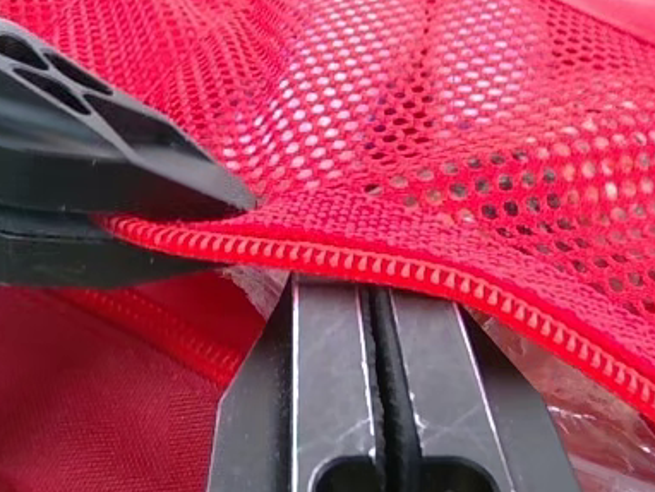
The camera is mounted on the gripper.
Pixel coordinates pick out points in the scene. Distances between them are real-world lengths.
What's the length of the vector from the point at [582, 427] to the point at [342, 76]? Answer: Around 7.5 centimeters.
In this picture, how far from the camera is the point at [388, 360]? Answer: Around 6.9 centimeters.
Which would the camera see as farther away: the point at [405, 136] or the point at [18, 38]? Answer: The point at [405, 136].
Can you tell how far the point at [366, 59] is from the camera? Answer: Around 13.3 centimeters.
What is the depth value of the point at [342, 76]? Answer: Around 13.0 centimeters.
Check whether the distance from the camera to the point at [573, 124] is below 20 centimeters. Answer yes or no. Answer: Yes.
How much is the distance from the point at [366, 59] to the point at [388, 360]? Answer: Around 8.1 centimeters.
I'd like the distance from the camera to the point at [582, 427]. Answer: Around 10.4 centimeters.
